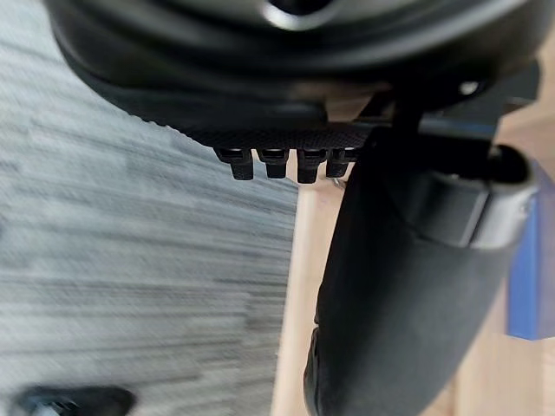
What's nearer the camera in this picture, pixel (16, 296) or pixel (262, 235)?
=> Pixel (16, 296)
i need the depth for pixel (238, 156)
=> 0.121 meters
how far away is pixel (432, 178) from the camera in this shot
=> 0.039 meters
